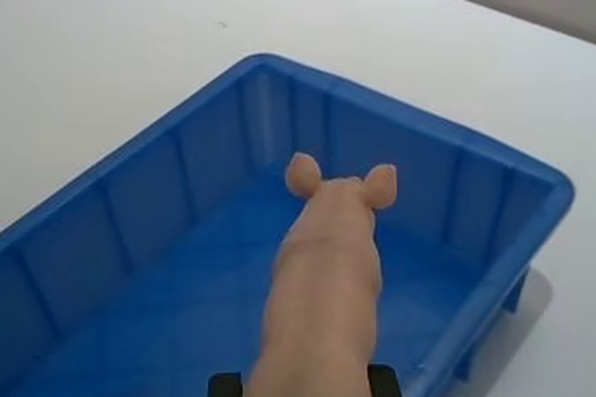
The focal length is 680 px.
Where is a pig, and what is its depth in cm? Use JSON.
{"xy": [307, 392], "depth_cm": 15.2}
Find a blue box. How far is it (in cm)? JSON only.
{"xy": [61, 356], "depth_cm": 31.5}
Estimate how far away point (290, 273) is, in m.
0.172
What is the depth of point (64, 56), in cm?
50.3
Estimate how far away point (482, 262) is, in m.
0.342
